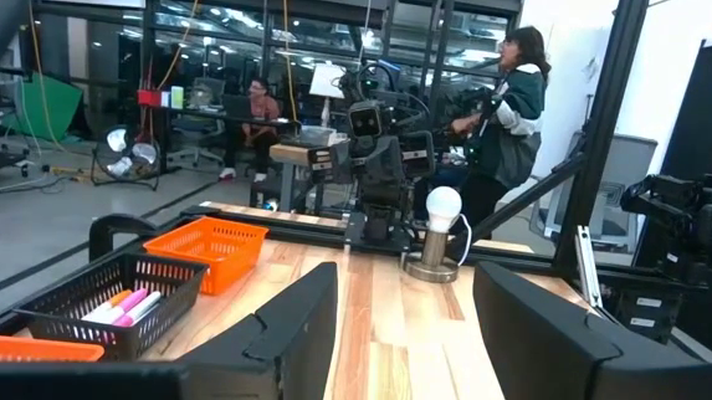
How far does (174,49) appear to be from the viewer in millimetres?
4101

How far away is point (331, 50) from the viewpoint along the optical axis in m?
4.082

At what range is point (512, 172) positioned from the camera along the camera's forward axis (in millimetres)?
2044

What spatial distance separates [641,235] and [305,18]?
343.7 centimetres

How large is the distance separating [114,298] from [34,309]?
9.0 cm

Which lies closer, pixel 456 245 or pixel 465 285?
pixel 465 285

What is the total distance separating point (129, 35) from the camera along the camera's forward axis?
4.272 meters

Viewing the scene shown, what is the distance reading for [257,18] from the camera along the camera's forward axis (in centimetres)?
403.3

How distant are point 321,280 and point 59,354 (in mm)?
328

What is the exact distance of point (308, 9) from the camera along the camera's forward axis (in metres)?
4.003

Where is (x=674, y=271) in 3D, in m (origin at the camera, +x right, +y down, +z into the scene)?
(0.618, 0.139, 0.745)

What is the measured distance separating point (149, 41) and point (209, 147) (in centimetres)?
117.3

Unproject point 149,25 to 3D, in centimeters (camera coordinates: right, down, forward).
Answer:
(-204.5, -173.2, 410.8)

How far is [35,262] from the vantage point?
234.9cm

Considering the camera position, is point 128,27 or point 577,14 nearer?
point 577,14

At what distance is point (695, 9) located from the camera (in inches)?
116.42

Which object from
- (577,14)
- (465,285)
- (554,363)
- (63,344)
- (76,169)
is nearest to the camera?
(554,363)

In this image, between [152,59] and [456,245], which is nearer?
[456,245]

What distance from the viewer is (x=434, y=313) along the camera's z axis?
55.3 centimetres

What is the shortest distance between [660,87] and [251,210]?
3.421 meters

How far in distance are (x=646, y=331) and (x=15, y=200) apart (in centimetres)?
417.6

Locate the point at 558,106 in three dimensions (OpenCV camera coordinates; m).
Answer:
(1.932, -0.893, 3.767)

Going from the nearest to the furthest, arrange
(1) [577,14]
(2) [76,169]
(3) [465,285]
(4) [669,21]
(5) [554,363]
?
1. (5) [554,363]
2. (3) [465,285]
3. (4) [669,21]
4. (1) [577,14]
5. (2) [76,169]
